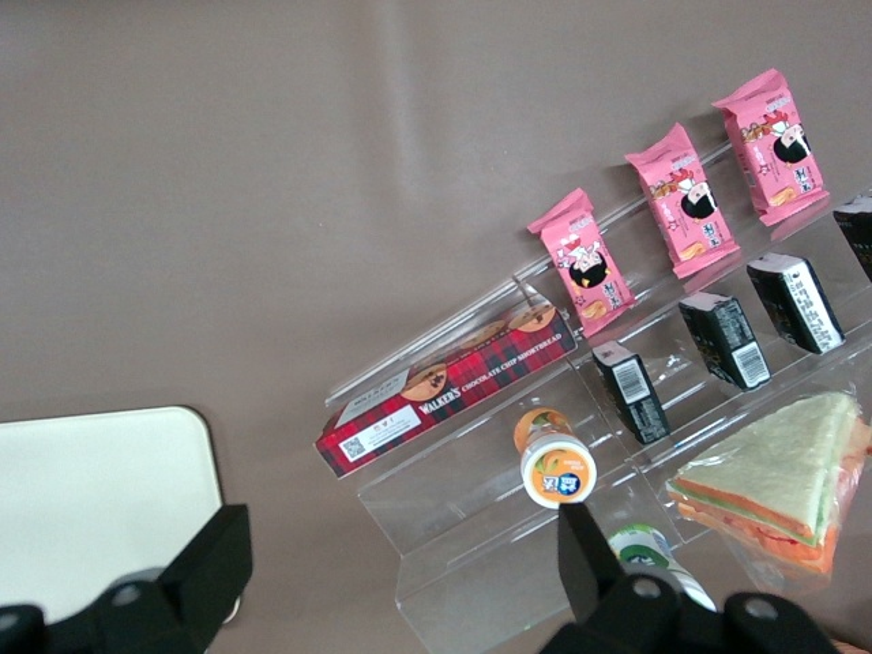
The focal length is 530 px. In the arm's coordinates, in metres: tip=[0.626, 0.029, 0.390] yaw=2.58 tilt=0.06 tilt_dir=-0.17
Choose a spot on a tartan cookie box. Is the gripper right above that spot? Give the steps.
Tartan cookie box: pixel (443, 388)
Spot straight below the gripper: (457, 321)
Error right in the image ≈ -0.008 m
Error up in the image ≈ -0.043 m
Image right, in the arm's axes = (cos(yaw), sin(yaw)) = (cos(2.58), sin(2.58)) = (-0.846, 0.533)
Image up, in the arm's axes = (-sin(yaw), cos(yaw)) = (-0.533, -0.846)
Move = error right × image right + error up × image up = -0.008 × (-0.846, 0.533) + (-0.043) × (-0.533, -0.846) = (0.030, 0.032) m
Goal = tip + move = (0.626, 0.029) + (0.030, 0.032) = (0.656, 0.061) m
Distance to move = √(0.030² + 0.032²) = 0.044 m
Lined up (within 0.02 m)? 0.044 ≥ 0.02, so no
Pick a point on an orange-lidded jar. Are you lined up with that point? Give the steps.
Orange-lidded jar: pixel (556, 470)
Spot straight below the gripper: (457, 321)
Error right in the image ≈ 0.079 m
Error up in the image ≈ -0.092 m
Image right, in the arm's axes = (cos(yaw), sin(yaw)) = (cos(2.58), sin(2.58)) = (-0.846, 0.533)
Image up, in the arm's axes = (-sin(yaw), cos(yaw)) = (-0.533, -0.846)
Move = error right × image right + error up × image up = 0.079 × (-0.846, 0.533) + (-0.092) × (-0.533, -0.846) = (-0.018, 0.120) m
Goal = tip + move = (0.626, 0.029) + (-0.018, 0.120) = (0.608, 0.149) m
Distance to move = √((-0.018)² + 0.120²) = 0.121 m
Lined up (within 0.02 m)? 0.121 ≥ 0.02, so no
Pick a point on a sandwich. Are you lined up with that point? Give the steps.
Sandwich: pixel (777, 470)
Spot straight below the gripper: (457, 321)
Error right in the image ≈ 0.218 m
Error up in the image ≈ -0.074 m
Image right, in the arm's axes = (cos(yaw), sin(yaw)) = (cos(2.58), sin(2.58)) = (-0.846, 0.533)
Image up, in the arm's axes = (-sin(yaw), cos(yaw)) = (-0.533, -0.846)
Move = error right × image right + error up × image up = 0.218 × (-0.846, 0.533) + (-0.074) × (-0.533, -0.846) = (-0.145, 0.179) m
Goal = tip + move = (0.626, 0.029) + (-0.145, 0.179) = (0.481, 0.208) m
Distance to move = √((-0.145)² + 0.179²) = 0.230 m
Lined up (within 0.02 m)? 0.230 ≥ 0.02, so no
